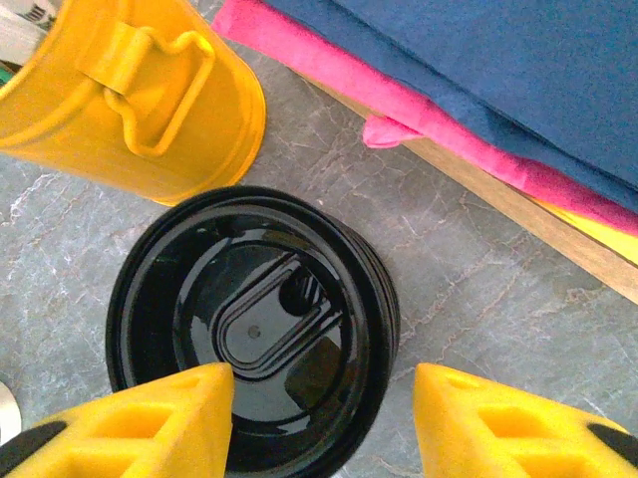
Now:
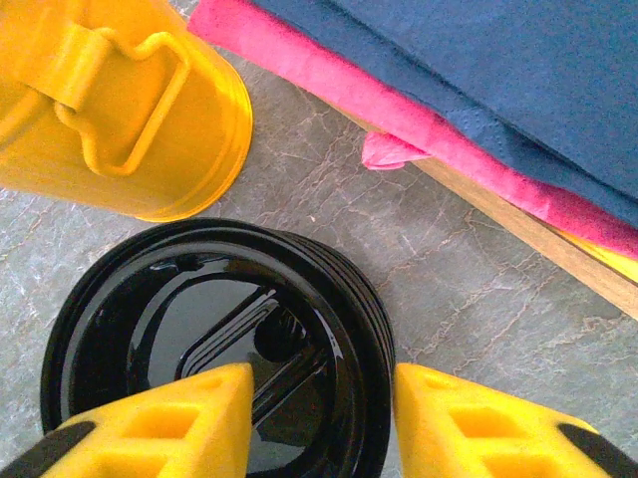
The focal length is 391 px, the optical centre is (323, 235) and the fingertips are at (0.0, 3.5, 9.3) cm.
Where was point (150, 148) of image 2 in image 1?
[179, 131]
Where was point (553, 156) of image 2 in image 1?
[529, 134]
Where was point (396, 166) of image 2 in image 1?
[393, 145]
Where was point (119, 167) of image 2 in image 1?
[151, 148]
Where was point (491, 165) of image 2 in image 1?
[476, 143]
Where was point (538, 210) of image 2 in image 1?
[516, 181]
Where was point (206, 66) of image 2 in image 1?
[227, 61]
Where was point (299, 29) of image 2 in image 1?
[309, 27]
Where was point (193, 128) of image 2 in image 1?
[215, 116]
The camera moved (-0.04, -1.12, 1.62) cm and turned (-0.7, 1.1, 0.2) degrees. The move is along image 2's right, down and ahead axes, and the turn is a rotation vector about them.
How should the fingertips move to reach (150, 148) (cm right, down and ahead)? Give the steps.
Same point in image 1: (179, 131)
Lens distortion: small
With the camera's turn undone = (179, 131) rotated by (0.7, -1.1, -0.2) degrees = (170, 126)
Parallax in y = 126 − 148 = -22 px
Pixels from centre = 126 − 235 = -109 px
Depth = (focal length × move down − pixels from centre × move ahead) / parallax = (391 × (-1.12) − (-109) × 1.62) / (-22) = (-437.92 − (-176.58)) / (-22) = -261.34 / (-22) = 11.9 cm
Right of the camera = (x − centre x) × depth / focal length = (150 − 323) × 11.9 / 391 = -5.3 cm
Down from the camera = (y − centre y) × depth / focal length = (148 − 235) × 11.9 / 391 = -2.6 cm
Offset = (right, down, depth) − fingertips = (-5.3, -2.6, 11.9) − (0.0, 3.5, 9.3) = (-5.3, -6.1, 2.6) cm
Would closing now pinch that exact spot? no
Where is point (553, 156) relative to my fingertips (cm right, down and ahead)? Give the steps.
Same point in image 1: (529, 134)
Lens distortion: small
With the camera's turn undone = (529, 134) rotated by (0.7, -1.1, -0.2) degrees = (520, 129)
Parallax in x = 520 − 553 = -33 px
Pixels from centre = 520 − 323 = 197 px
Depth = (focal length × move right − pixels from centre × move ahead) / parallax = (391 × (-0.04) − 197 × 1.62) / (-33) = (-15.64 − 319.14) / (-33) = -334.78 / (-33) = 10.1 cm
Right of the camera = (x − centre x) × depth / focal length = (553 − 323) × 10.1 / 391 = 5.9 cm
Down from the camera = (y − centre y) × depth / focal length = (156 − 235) × 10.1 / 391 = -2.0 cm
Offset = (right, down, depth) − fingertips = (5.9, -2.0, 10.1) − (0.0, 3.5, 9.3) = (5.9, -5.5, 0.8) cm
Would closing now pinch that exact spot? no
